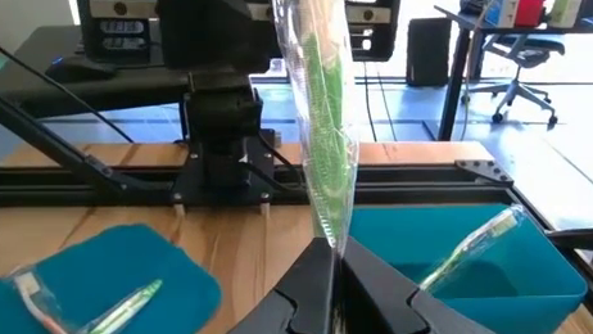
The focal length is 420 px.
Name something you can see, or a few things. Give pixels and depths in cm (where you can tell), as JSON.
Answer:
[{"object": "clear wrapper", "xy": [321, 102]}, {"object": "teal bin", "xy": [483, 269], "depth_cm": 43.3}]

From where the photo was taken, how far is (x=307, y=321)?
6.2 centimetres

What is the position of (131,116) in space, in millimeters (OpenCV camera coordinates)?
(-1072, -328, 2714)

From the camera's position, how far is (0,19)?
3.128 m

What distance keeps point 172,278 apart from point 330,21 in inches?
14.40

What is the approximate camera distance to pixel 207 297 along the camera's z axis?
1.294 ft

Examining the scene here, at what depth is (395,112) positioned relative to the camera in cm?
310.2

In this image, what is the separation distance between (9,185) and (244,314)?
39.8cm

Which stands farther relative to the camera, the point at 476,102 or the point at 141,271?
the point at 476,102

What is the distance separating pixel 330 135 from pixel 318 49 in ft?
0.077

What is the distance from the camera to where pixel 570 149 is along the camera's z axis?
2.652 metres

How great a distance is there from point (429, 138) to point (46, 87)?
2382 millimetres

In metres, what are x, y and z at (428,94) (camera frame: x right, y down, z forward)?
(1.087, -0.596, 3.442)

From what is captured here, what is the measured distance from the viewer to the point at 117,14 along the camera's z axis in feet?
0.727

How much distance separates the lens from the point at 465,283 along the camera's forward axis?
1.366 ft

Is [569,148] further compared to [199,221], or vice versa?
[569,148]

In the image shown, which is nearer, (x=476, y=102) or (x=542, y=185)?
(x=542, y=185)

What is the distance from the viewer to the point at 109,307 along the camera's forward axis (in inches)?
15.00
